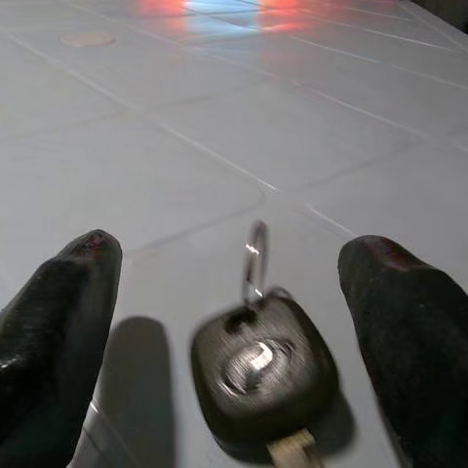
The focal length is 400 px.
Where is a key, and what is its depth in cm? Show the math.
Pixel: (265, 372)
Endpoints: (196, 391), (316, 329)
Size in the image = √((316 - 196)² + (391 - 329)²) = 135 px
Actual size ≈ 3.3 cm
Distance from the camera = focal length × actual size / size in the image = 400 × 3.3 / 135 = 9.8 cm
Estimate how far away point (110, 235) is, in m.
0.107
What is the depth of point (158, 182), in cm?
17.8
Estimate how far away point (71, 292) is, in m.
0.069
